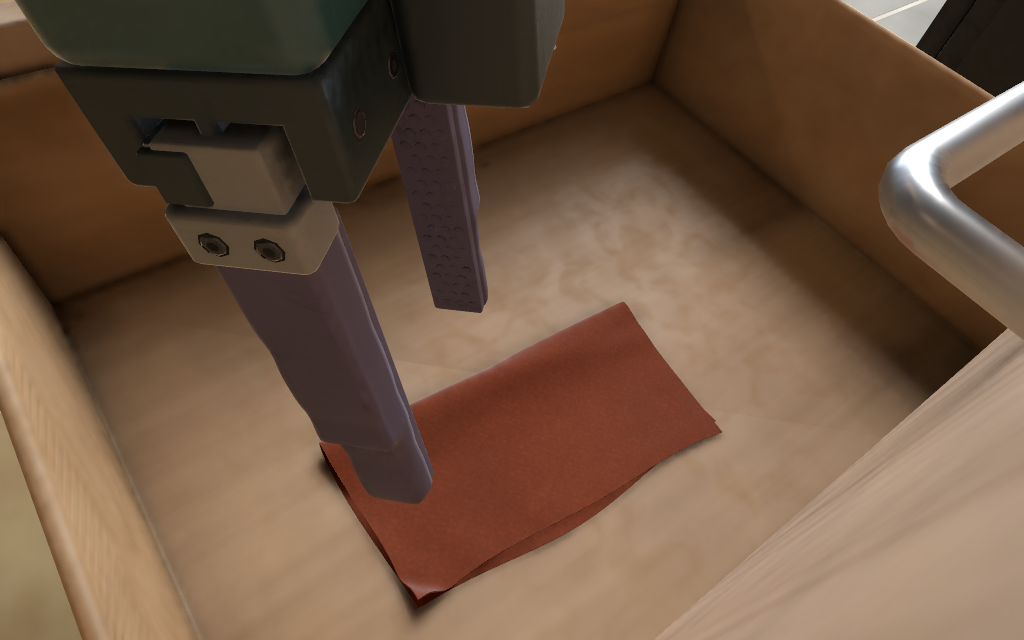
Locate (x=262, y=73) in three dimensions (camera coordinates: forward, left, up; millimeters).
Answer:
(83, 31, 31)

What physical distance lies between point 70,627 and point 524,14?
0.670m

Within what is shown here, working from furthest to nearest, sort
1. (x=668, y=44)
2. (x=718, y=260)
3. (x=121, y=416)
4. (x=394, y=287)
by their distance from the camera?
(x=668, y=44) > (x=718, y=260) > (x=394, y=287) > (x=121, y=416)

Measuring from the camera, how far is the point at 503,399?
376 mm

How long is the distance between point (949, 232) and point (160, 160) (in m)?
0.132

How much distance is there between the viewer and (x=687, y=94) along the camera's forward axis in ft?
1.841

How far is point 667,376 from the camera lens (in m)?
0.404

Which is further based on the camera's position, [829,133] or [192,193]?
[829,133]

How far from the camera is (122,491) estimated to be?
29.9cm

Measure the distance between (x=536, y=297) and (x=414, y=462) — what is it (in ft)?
0.878

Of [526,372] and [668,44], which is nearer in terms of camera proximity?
[526,372]

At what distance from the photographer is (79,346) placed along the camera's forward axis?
36.9 centimetres

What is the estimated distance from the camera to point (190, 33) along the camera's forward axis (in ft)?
0.258

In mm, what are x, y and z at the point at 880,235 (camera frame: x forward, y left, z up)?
(474, -262, 60)

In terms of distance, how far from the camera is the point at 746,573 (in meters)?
0.128

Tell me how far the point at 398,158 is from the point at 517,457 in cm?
21.9

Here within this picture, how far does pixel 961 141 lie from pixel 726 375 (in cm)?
28.9

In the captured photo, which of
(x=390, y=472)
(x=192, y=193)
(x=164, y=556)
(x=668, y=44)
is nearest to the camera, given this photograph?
(x=192, y=193)

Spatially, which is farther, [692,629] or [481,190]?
[481,190]

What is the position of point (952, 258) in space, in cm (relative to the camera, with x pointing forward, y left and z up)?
(12.2, -8.0, 1.1)

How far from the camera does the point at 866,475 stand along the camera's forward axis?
122mm

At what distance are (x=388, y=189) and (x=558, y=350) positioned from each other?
6.90 inches

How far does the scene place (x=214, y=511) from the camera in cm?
32.6
